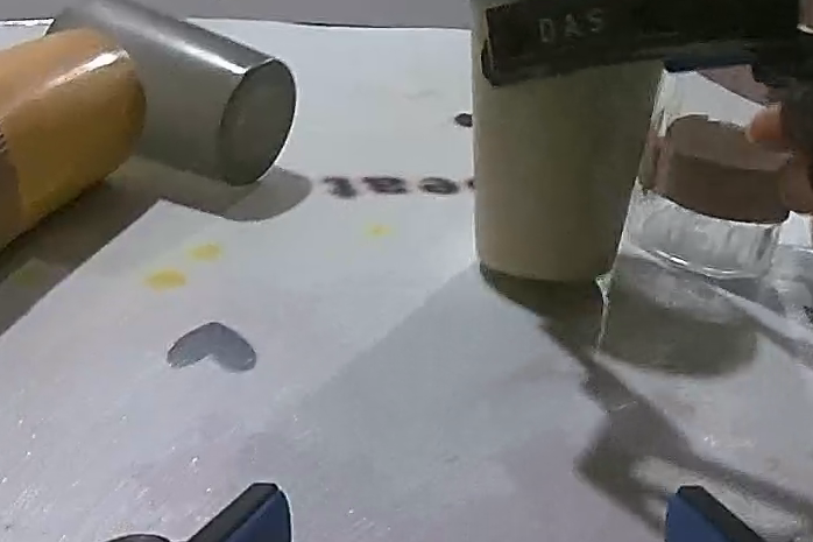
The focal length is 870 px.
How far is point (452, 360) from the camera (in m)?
0.278
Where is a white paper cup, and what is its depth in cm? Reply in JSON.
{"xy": [553, 146], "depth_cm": 30.5}
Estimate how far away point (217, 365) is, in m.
0.254
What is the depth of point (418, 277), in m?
0.322
